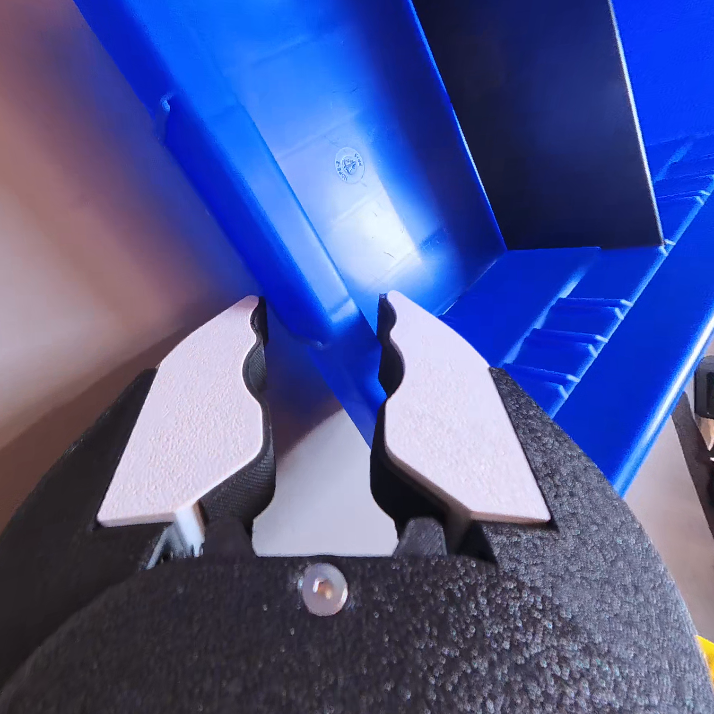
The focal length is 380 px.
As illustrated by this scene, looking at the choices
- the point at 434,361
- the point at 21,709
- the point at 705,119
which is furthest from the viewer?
the point at 705,119

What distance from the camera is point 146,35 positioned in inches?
3.06

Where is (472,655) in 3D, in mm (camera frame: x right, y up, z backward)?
(13, -34, -49)

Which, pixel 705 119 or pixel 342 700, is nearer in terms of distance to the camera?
pixel 342 700

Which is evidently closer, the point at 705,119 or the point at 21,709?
the point at 21,709

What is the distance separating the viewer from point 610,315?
0.168 metres

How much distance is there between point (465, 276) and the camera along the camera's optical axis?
0.220 m

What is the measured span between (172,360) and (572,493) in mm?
88

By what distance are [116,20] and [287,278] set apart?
74mm

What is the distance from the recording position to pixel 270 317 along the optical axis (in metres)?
0.157

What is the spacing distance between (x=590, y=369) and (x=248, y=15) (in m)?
0.191

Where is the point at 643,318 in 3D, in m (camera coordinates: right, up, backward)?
(0.114, 0.017, -0.164)

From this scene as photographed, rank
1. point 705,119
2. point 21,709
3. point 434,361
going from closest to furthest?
point 21,709
point 434,361
point 705,119

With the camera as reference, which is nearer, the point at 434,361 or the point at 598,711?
the point at 598,711

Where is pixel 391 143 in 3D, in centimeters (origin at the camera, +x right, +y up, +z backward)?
(1.6, 10.6, -18.0)

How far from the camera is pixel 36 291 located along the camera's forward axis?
0.110 metres

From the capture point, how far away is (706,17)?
0.220m

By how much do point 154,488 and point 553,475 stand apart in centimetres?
7.0

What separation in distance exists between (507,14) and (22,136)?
193 millimetres

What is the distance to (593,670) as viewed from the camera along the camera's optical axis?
49mm

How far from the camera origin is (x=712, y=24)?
8.68 inches

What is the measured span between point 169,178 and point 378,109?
106 mm

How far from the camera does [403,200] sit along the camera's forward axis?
0.189 m
